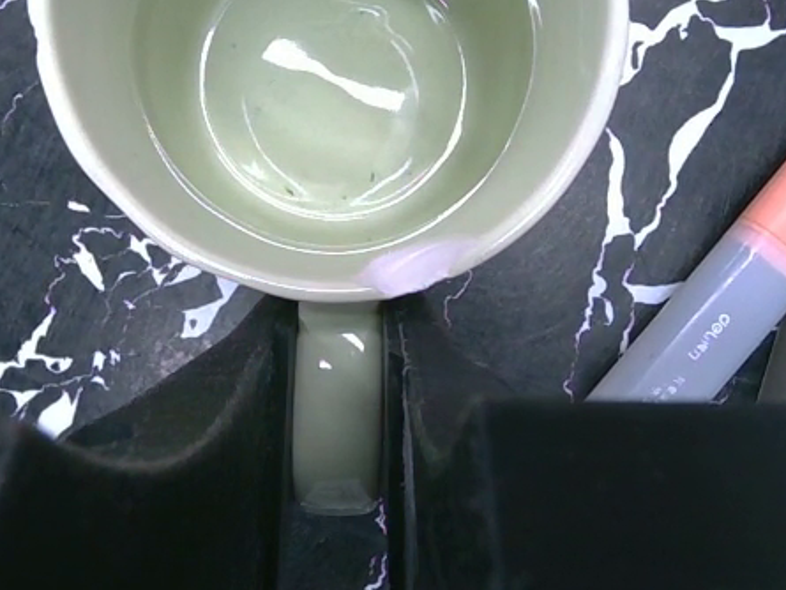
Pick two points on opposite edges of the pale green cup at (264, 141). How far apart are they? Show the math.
Real size ~ 7.4 cm
Endpoints: (68, 141), (596, 141)
Size in pixels = 596 - 68 = 528 px
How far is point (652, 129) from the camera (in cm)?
20.7
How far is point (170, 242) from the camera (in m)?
0.105
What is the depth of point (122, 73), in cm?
12.7
